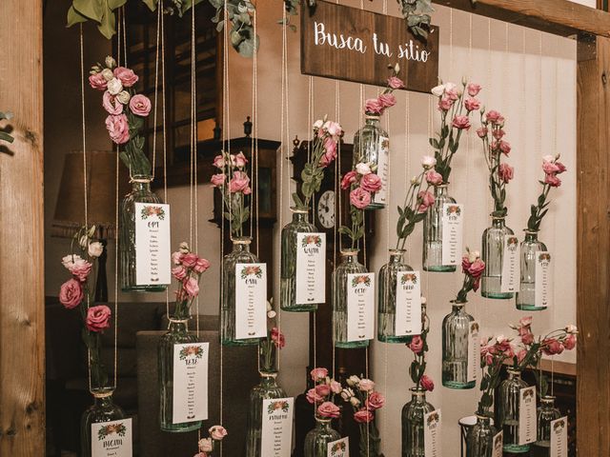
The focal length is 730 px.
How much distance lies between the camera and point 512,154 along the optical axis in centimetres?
306

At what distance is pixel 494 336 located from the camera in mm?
3090

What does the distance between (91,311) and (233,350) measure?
139cm

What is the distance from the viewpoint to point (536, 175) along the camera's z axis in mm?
2969

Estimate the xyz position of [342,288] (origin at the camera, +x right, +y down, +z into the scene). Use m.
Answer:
(0.09, 0.15, 1.78)

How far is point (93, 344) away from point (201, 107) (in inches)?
145

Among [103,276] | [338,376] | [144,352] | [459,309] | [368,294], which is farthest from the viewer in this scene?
[103,276]

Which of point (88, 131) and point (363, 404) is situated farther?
point (88, 131)

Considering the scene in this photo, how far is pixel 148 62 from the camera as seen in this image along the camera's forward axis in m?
5.73

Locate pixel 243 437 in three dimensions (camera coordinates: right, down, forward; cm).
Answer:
(-25, 85, 295)

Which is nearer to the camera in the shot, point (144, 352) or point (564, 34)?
point (564, 34)

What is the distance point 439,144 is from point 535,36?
115 cm

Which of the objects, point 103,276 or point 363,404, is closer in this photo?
point 363,404

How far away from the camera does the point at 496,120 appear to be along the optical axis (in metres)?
2.16

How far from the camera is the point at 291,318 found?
444cm

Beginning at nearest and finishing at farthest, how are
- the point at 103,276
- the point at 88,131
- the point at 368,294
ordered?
the point at 368,294
the point at 103,276
the point at 88,131

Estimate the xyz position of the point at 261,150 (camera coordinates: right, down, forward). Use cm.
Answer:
(-27, -48, 452)

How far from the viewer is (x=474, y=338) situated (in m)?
2.07

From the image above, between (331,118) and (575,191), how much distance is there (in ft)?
5.41

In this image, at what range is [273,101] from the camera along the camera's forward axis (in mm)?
4699

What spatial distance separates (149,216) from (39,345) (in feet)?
1.10

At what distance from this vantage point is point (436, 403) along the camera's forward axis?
11.1 feet

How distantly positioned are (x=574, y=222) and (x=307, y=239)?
1.50 metres
